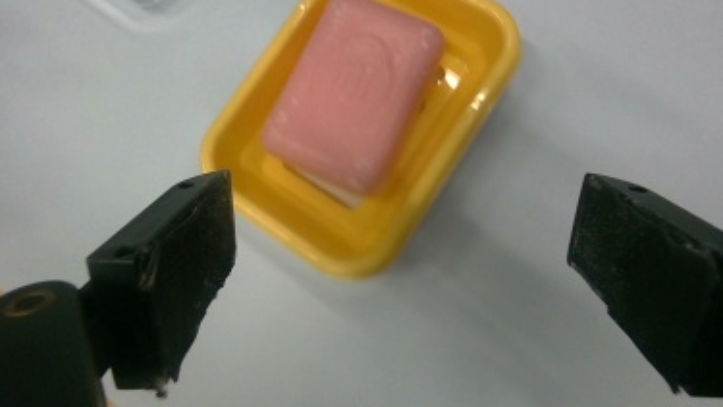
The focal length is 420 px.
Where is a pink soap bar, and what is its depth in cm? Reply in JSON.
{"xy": [349, 99], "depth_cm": 16.5}
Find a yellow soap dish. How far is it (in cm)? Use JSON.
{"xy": [349, 240], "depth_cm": 17.9}
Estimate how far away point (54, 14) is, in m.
0.241
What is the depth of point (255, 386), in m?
0.189
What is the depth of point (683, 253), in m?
0.065
